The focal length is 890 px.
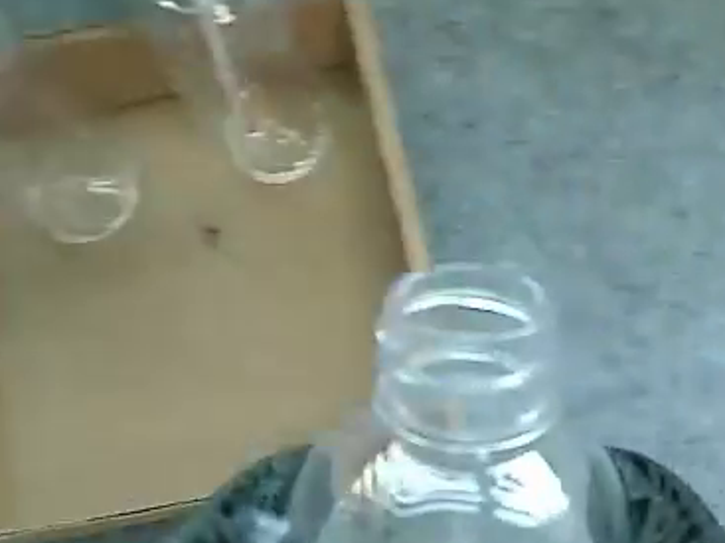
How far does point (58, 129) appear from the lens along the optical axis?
0.953 feet

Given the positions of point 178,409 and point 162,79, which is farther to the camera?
point 162,79

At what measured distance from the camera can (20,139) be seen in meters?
0.276

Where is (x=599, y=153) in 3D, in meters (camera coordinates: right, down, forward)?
(0.086, -0.043, 0.317)

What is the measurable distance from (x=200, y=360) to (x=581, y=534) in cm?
21.3

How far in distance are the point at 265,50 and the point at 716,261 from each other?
16.5 cm

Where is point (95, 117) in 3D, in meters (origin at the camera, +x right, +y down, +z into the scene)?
(-0.095, -0.055, 0.341)

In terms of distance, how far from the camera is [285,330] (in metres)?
0.308

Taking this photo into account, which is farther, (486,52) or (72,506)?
(486,52)

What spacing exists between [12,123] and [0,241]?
77 millimetres

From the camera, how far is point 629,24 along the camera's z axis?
0.332m

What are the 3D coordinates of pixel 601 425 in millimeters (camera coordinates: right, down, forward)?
(79, 51, 286)

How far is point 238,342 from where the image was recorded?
30.9 cm

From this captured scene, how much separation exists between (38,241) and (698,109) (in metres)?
0.239

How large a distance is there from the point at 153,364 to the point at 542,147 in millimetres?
155

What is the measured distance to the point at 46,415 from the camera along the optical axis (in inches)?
12.17

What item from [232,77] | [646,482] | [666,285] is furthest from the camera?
[666,285]

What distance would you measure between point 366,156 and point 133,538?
0.149m

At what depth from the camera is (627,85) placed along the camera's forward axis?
32.4cm

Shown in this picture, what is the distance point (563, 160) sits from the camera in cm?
31.7

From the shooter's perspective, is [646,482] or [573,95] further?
[573,95]

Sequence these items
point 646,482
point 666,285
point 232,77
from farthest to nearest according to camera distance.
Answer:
point 666,285 > point 232,77 > point 646,482

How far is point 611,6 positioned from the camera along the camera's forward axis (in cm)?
33.5
